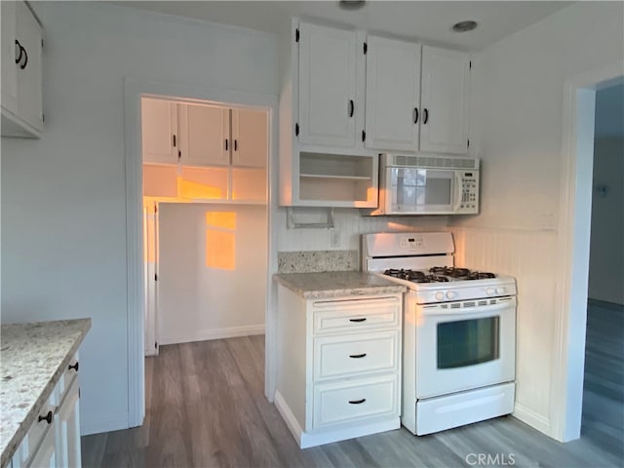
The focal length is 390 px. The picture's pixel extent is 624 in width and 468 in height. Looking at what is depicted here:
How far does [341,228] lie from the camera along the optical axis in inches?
114

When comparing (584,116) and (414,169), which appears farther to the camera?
(414,169)

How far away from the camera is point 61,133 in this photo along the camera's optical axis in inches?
88.4

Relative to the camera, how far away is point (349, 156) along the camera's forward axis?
270 cm

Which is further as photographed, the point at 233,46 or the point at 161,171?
the point at 161,171

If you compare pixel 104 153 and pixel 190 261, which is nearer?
pixel 104 153

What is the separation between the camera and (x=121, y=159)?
2361 mm

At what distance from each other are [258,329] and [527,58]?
350 centimetres

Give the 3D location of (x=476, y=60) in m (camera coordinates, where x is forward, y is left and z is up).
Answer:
(2.85, -1.18, 1.25)

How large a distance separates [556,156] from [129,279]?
2.65 m

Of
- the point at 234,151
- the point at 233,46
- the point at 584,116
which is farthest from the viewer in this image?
the point at 234,151

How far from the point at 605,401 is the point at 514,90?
227 cm

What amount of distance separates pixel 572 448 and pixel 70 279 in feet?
9.93

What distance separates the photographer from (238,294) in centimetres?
434

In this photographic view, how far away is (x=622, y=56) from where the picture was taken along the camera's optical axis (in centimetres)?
197

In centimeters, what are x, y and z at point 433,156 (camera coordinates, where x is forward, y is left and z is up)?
(275, -85, 54)

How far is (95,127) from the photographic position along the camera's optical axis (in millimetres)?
2307

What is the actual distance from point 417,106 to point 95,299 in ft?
7.91

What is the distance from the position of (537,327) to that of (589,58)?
156cm

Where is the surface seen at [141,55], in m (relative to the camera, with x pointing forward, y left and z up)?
(2.39, 1.03, 1.08)

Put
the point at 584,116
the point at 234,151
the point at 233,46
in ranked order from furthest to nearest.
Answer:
1. the point at 234,151
2. the point at 233,46
3. the point at 584,116

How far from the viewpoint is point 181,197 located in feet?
12.9

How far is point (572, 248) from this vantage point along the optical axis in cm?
221
